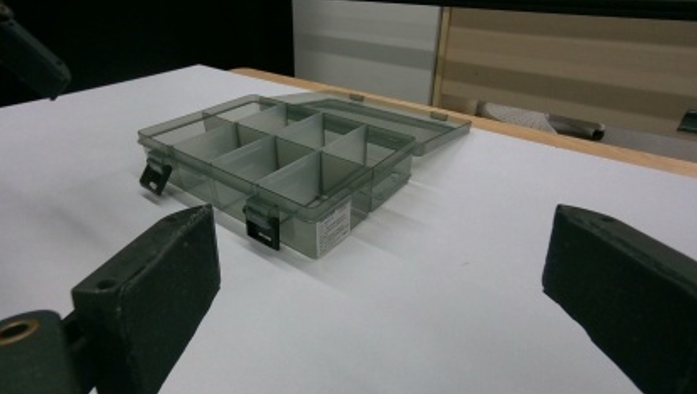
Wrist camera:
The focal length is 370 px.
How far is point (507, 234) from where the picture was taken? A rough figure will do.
25 cm
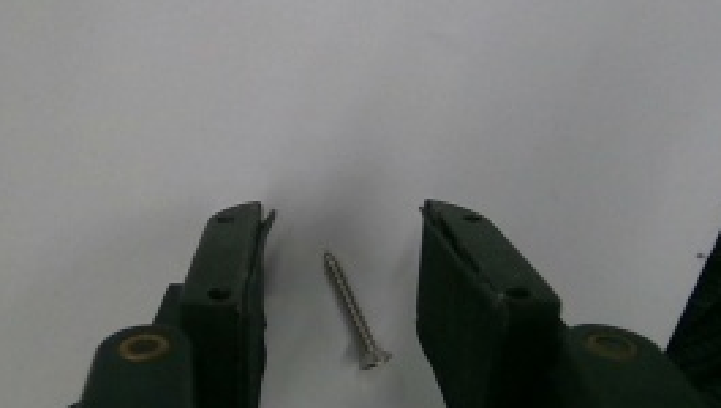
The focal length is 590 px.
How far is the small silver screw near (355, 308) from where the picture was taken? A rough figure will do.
12 cm
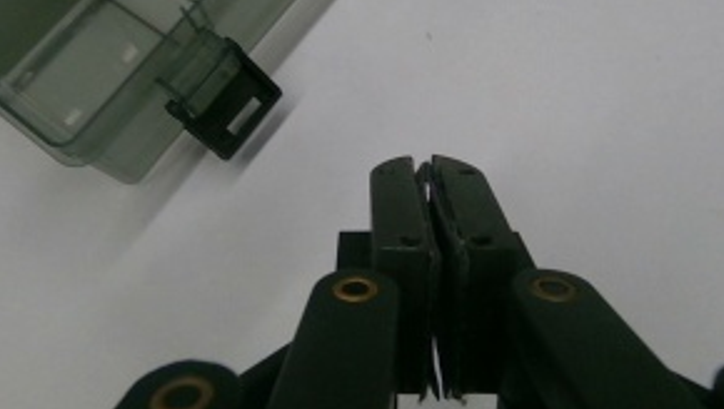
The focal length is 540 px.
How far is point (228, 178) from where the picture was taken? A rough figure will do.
17 cm
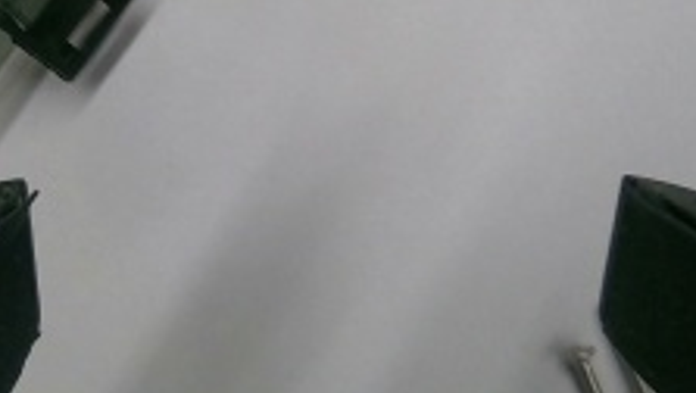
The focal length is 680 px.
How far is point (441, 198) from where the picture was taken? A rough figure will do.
16 cm
